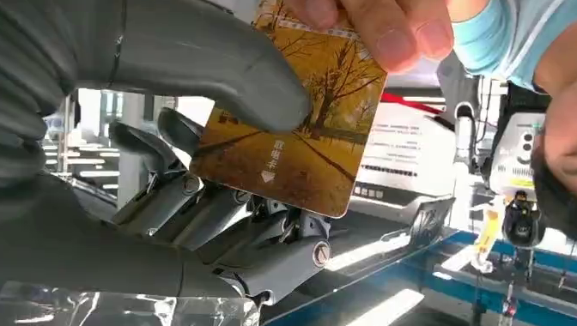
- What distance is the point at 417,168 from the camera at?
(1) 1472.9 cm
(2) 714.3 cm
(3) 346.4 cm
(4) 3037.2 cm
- (2) 714.3 cm
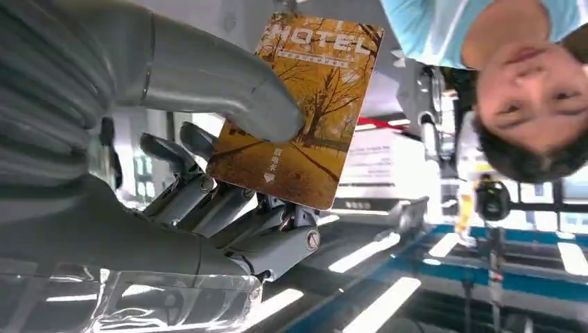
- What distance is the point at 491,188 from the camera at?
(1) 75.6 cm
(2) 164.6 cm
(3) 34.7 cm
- (2) 164.6 cm
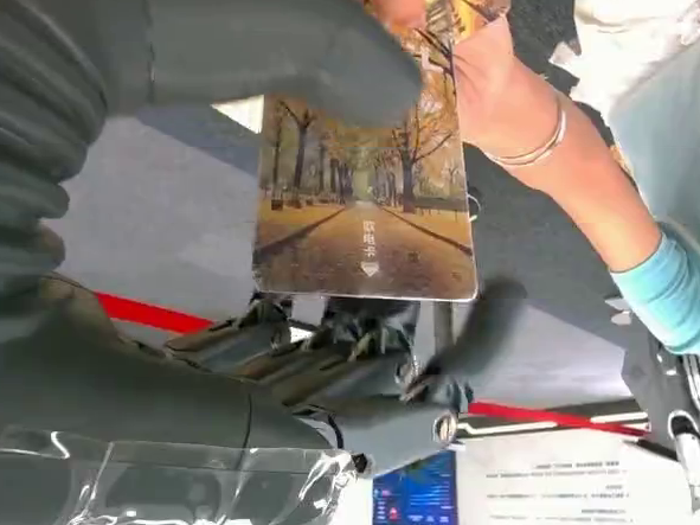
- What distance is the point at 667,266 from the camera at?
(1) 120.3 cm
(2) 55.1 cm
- (2) 55.1 cm
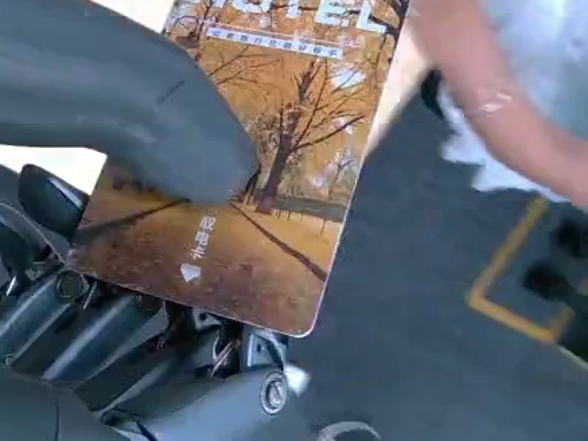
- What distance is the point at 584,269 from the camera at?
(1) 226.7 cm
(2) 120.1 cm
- (1) 226.7 cm
